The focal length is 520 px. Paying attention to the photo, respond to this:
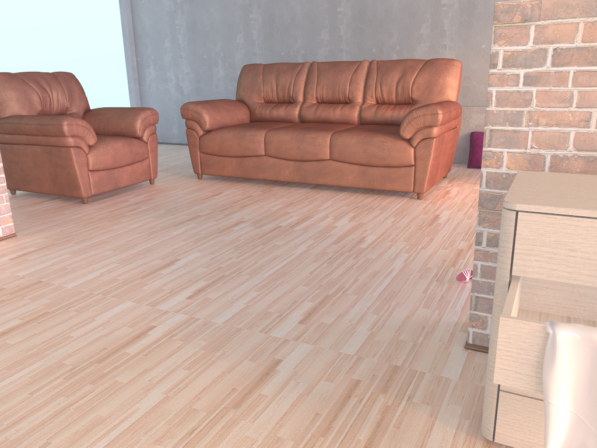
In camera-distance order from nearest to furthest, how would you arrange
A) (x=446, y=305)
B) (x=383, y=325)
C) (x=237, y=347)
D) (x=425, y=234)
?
(x=237, y=347), (x=383, y=325), (x=446, y=305), (x=425, y=234)

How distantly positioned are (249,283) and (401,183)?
1754mm

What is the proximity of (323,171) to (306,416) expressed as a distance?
2673 millimetres

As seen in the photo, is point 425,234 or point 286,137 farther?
point 286,137

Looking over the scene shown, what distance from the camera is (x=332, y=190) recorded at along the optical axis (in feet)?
13.0

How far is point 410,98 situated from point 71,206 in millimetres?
2705

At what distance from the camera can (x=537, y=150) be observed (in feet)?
4.77

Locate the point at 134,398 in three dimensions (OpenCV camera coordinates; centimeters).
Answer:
(-47, 50, 148)

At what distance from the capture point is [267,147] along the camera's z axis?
4047 millimetres

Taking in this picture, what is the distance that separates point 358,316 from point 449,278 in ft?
1.84

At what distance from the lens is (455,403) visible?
4.67ft

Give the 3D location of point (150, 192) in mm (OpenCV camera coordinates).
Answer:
(-1154, -243, 4022)

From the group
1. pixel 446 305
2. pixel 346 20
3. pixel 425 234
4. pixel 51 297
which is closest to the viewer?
pixel 446 305

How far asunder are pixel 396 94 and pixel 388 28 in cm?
125

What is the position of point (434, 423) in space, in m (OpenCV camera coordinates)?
(0.36, 0.52, 1.35)

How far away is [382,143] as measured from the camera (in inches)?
142

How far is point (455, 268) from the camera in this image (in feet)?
7.81

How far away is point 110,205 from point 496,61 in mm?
2922

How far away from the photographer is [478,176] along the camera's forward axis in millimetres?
4376

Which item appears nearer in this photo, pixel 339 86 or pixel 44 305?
pixel 44 305

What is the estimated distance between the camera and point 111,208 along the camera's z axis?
357 cm

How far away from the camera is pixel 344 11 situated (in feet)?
17.2

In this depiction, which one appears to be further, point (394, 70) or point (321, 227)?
point (394, 70)
